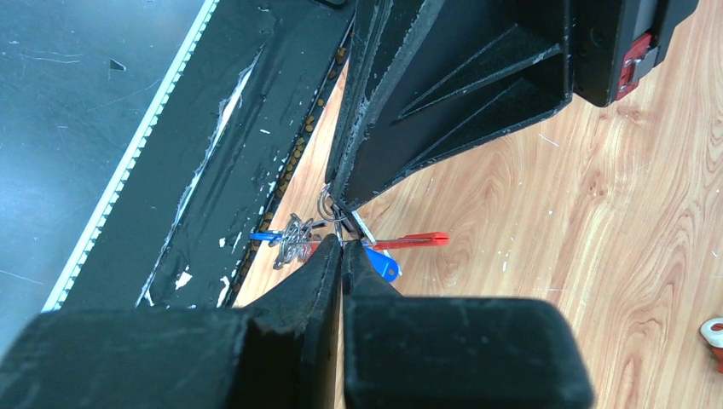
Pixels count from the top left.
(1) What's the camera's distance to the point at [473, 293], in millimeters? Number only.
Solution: 333
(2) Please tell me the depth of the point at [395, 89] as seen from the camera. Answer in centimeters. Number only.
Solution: 9.9
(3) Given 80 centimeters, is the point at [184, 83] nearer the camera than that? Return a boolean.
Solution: True
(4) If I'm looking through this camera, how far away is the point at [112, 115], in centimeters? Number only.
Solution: 31.8
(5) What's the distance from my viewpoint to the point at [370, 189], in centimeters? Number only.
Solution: 12.7
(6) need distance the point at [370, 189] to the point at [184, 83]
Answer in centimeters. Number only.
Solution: 27.5
